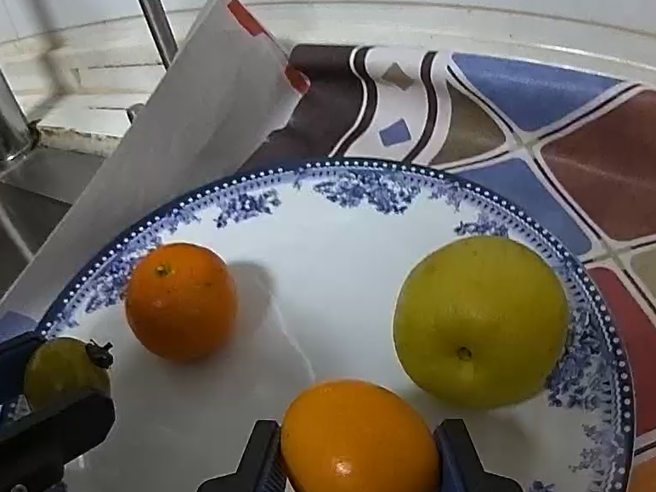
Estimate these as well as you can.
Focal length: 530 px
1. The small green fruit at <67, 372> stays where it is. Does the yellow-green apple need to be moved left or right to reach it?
left
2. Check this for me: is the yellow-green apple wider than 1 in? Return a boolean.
true
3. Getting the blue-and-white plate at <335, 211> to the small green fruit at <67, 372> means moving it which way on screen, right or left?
left
